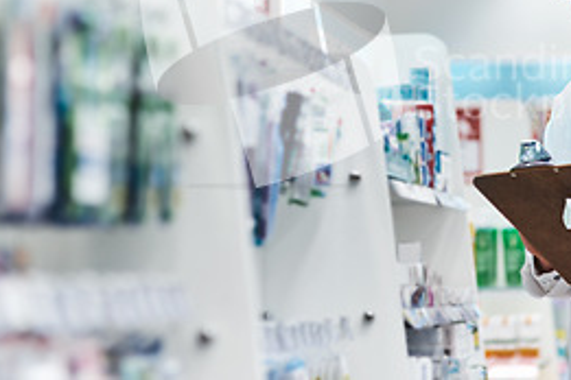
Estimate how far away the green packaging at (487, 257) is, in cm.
629.3
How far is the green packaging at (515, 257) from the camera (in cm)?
631.2
